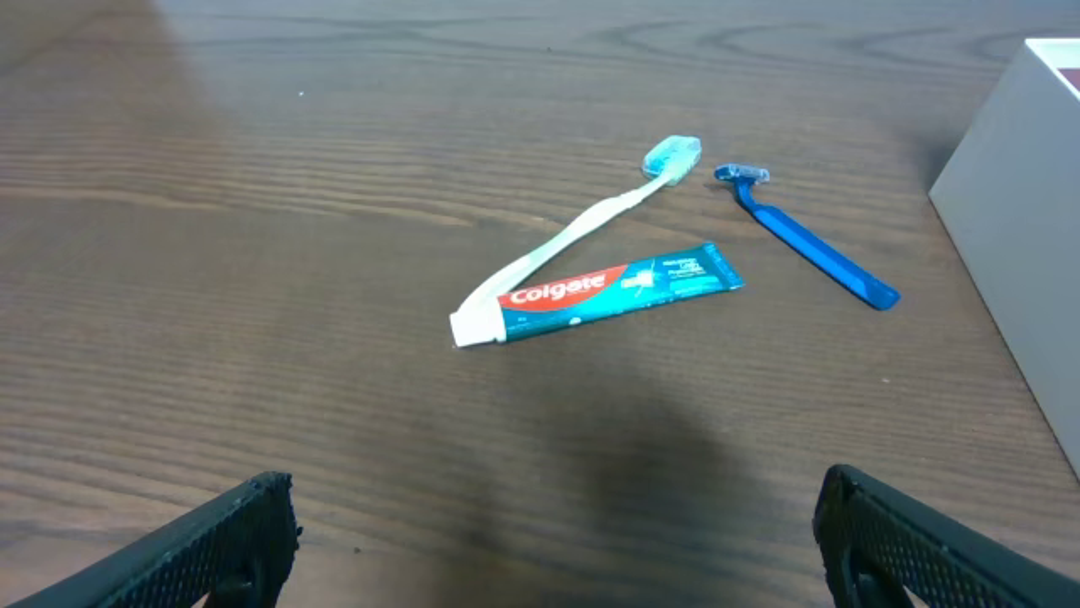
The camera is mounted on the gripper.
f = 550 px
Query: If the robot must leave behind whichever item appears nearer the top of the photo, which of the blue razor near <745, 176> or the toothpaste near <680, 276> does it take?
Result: the toothpaste
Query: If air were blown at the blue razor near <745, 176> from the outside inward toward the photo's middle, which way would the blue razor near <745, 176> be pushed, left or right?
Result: left
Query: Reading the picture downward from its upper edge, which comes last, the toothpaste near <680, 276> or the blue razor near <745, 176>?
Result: the toothpaste
